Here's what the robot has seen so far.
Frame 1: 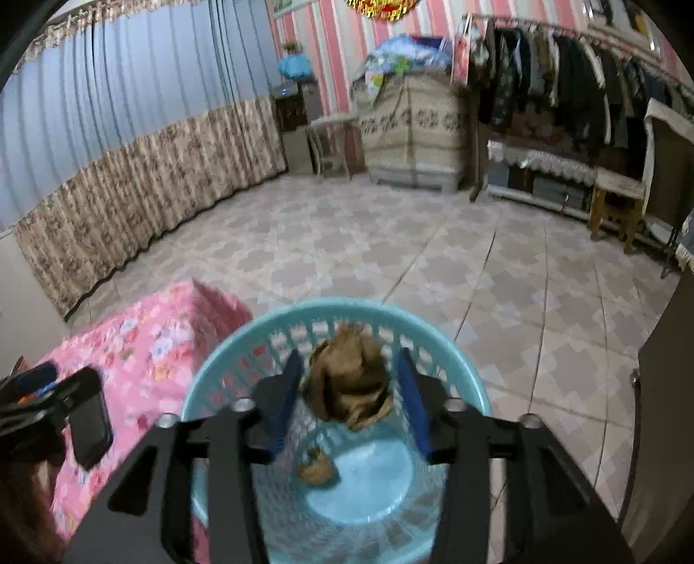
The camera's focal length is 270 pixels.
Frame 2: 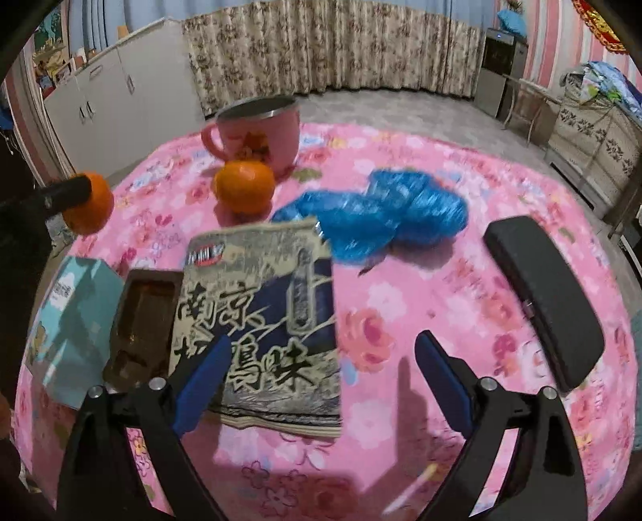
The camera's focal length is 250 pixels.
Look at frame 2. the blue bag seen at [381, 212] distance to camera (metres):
0.16
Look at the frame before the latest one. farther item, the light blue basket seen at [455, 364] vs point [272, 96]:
point [272, 96]
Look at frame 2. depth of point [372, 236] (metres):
0.16
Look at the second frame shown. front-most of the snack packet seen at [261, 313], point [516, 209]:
snack packet seen at [261, 313]
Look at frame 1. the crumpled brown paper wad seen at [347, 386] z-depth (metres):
0.11
